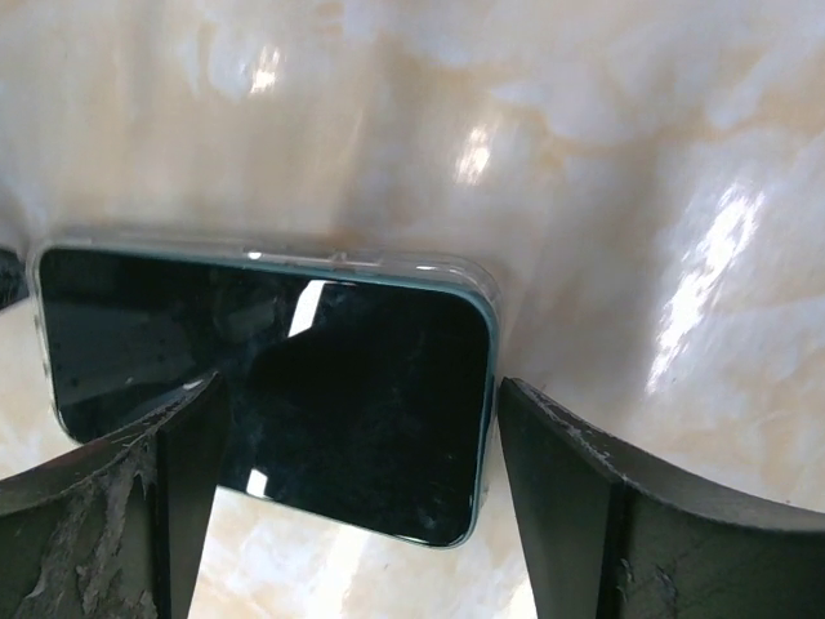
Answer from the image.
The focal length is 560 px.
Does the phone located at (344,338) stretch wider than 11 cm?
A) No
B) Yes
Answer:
A
